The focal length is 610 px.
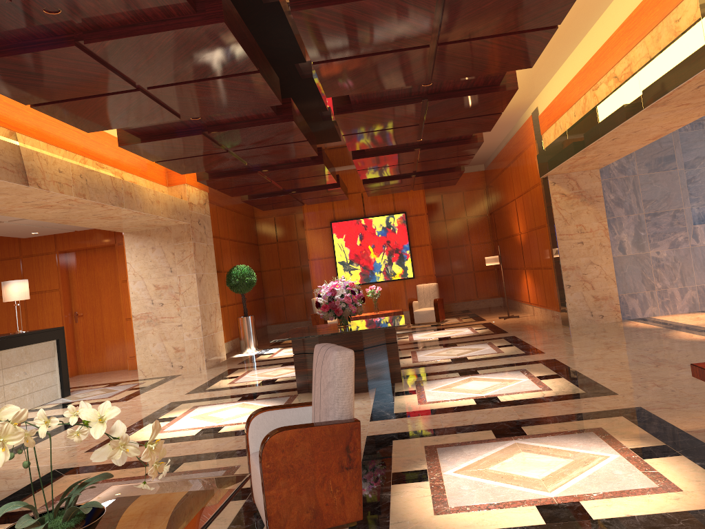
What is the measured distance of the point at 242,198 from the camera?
13.1 m

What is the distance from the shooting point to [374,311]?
13.1 metres

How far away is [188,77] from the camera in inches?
211

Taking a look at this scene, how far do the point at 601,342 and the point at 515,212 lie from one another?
19.0 feet

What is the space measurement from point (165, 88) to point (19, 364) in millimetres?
5705

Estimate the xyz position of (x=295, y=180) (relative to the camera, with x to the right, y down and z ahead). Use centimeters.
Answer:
(-107, -111, 1134)

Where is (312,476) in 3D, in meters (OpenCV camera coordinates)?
(-0.21, 1.27, 3.28)

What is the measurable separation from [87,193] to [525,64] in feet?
17.9

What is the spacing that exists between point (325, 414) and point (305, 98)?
6676mm

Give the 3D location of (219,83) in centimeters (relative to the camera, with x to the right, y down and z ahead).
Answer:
(-122, -144, 560)

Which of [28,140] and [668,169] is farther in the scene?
[668,169]

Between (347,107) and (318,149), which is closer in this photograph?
(347,107)

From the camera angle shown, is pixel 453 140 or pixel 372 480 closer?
pixel 372 480

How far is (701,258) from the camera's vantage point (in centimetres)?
1085

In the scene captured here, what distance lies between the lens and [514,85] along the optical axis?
23.2ft

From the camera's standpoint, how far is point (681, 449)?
12.9 ft

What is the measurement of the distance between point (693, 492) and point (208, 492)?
8.28 ft

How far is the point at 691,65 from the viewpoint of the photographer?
5.36m

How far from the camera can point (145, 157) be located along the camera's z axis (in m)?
8.11

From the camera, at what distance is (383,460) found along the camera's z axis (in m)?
4.48

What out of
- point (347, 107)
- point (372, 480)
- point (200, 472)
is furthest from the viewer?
point (347, 107)

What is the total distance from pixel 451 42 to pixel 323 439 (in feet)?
11.9

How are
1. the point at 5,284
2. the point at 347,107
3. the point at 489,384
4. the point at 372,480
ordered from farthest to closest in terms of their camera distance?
the point at 5,284 → the point at 347,107 → the point at 489,384 → the point at 372,480
